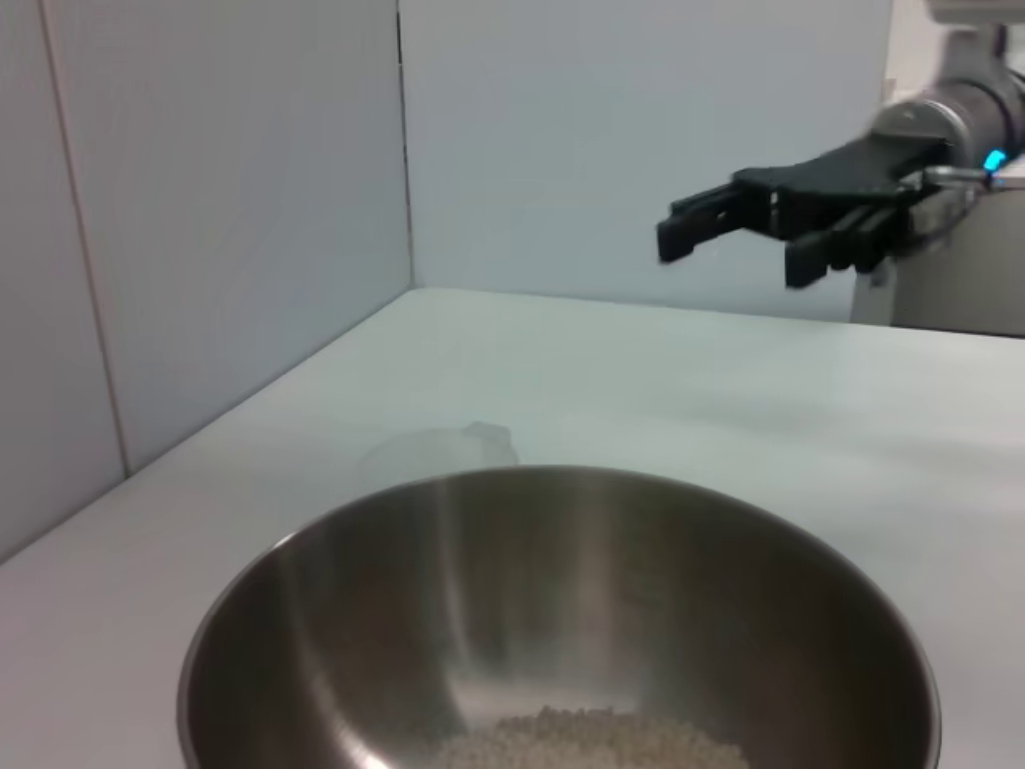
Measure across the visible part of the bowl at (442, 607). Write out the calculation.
True size ≈ 21.6 cm
Edge pixels: (205, 618), (900, 618)
Size in the image = 900 - 205 = 695 px
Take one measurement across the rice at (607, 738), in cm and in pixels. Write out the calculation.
True size ≈ 9.6 cm
Edge pixels: (455, 738), (710, 738)
Size in the image = 710 - 455 = 255 px
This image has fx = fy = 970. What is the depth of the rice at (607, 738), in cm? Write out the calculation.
Depth = focal length × true size / size in the image = 970 × 9.6 / 255 = 36.5 cm
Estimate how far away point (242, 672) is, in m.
0.314
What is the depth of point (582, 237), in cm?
84.8
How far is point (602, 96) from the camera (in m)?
0.793
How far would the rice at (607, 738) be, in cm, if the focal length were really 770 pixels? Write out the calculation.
Depth = focal length × true size / size in the image = 770 × 9.6 / 255 = 29.0 cm
